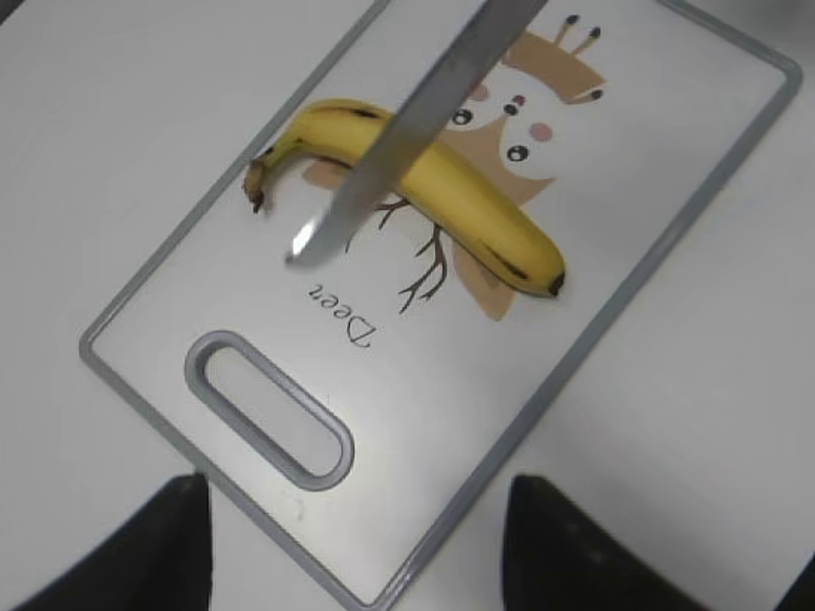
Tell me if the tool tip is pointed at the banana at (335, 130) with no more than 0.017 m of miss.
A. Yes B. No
B. No
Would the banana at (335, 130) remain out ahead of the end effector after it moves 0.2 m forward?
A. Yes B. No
A. Yes
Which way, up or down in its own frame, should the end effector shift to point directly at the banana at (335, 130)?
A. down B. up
B. up
